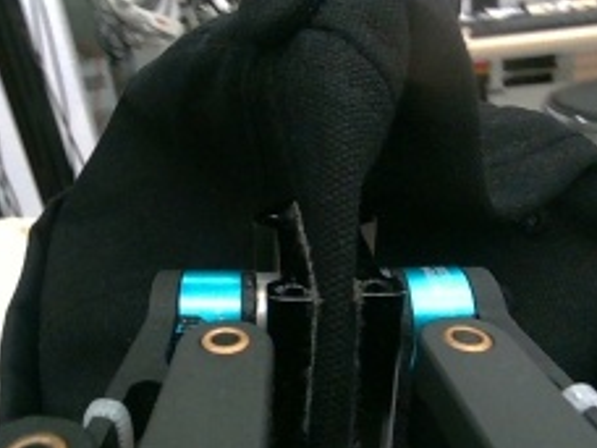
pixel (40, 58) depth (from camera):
4.5 ft
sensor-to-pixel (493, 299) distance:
0.3 ft
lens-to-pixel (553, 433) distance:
0.2 ft
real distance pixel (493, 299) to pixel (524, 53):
4.7 ft
